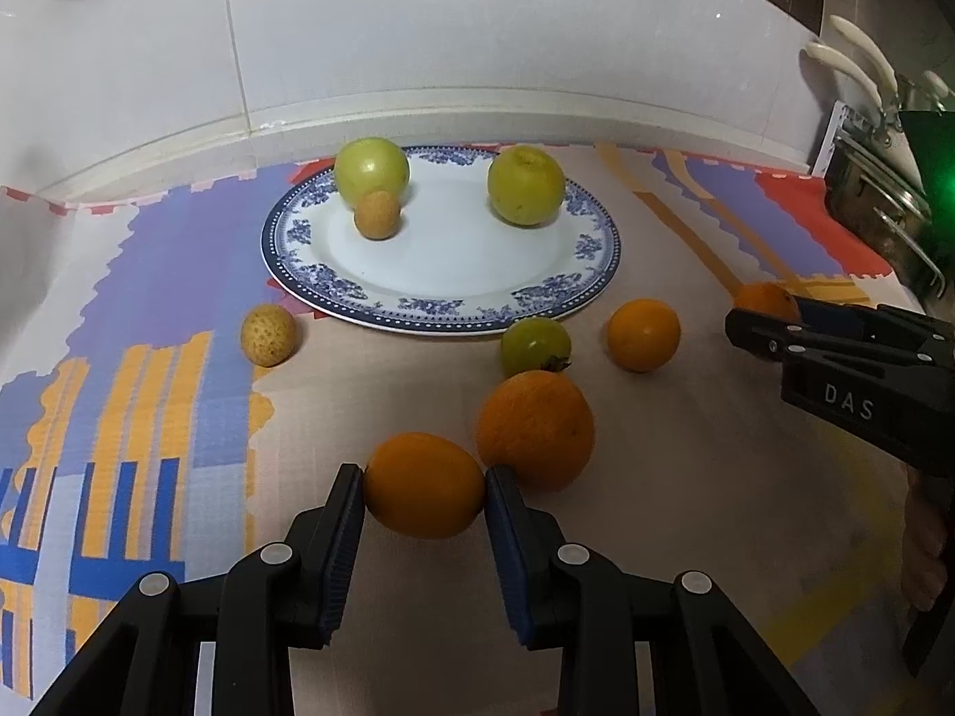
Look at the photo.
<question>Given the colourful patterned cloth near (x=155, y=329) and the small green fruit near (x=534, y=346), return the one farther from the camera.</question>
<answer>Looks like the colourful patterned cloth.</answer>
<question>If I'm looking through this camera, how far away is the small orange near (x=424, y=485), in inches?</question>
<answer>It's about 4.3 in away.</answer>
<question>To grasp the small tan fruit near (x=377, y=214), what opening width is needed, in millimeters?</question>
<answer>Probably around 27 mm.</answer>
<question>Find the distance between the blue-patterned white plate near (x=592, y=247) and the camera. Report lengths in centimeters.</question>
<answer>About 22.4 cm.</answer>
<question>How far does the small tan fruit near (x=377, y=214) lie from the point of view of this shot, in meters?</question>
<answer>It's roughly 0.226 m from the lens.</answer>
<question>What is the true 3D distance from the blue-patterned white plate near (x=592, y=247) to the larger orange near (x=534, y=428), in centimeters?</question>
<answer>~15.1 cm</answer>
